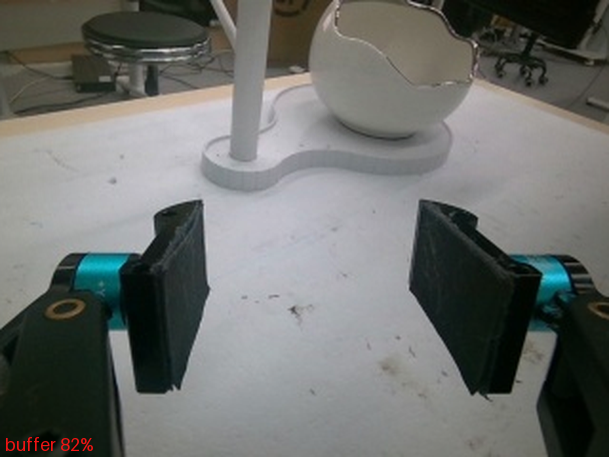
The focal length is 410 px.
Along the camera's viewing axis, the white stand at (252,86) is 26 centimeters out.
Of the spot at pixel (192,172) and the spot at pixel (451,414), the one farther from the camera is the spot at pixel (192,172).
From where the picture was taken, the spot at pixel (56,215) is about 23 centimeters away.
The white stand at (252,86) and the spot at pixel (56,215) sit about 14 centimeters from each other.
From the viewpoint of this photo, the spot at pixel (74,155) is 29 centimeters away.
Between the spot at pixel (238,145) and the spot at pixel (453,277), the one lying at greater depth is the spot at pixel (238,145).
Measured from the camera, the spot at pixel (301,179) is 31 centimeters away.
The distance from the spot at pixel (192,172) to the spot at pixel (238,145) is 4 centimeters.
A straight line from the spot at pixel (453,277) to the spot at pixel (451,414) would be 11 centimeters long.
